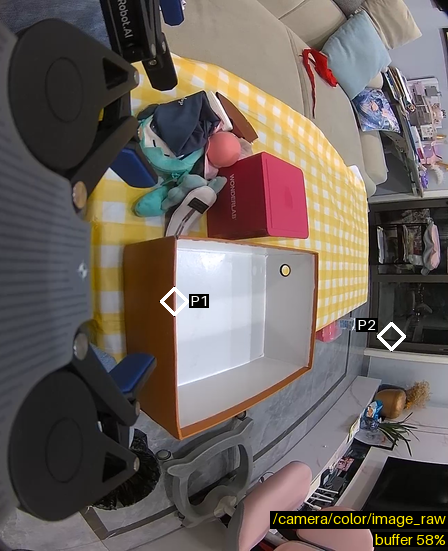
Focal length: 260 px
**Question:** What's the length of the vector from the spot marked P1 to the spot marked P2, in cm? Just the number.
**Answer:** 309.2

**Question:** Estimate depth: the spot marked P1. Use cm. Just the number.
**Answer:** 22.3

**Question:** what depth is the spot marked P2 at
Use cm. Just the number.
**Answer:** 240.9

